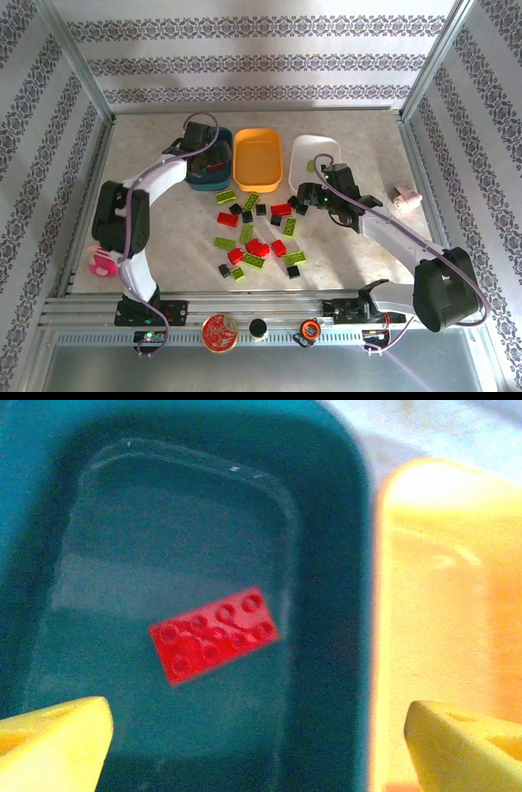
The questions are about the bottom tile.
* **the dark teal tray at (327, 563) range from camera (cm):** 18
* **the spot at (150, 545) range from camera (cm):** 19
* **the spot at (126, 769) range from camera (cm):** 16
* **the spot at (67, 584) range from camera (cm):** 17
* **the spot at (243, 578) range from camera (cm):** 20
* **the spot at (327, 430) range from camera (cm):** 17
